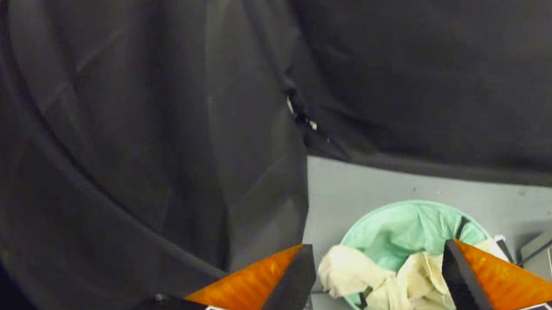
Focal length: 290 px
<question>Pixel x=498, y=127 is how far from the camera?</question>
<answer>Around 860 mm.</answer>
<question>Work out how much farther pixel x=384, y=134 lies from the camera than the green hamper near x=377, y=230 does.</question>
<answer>Around 421 mm.</answer>
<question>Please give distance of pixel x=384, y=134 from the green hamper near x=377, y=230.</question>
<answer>Around 589 mm.</answer>
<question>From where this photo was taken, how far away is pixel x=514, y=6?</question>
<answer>Around 474 mm.</answer>
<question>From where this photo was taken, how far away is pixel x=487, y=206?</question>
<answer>Around 1039 mm.</answer>
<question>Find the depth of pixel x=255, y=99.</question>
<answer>Around 1060 mm.</answer>
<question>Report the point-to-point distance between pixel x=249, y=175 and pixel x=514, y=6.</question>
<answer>Around 1132 mm.</answer>
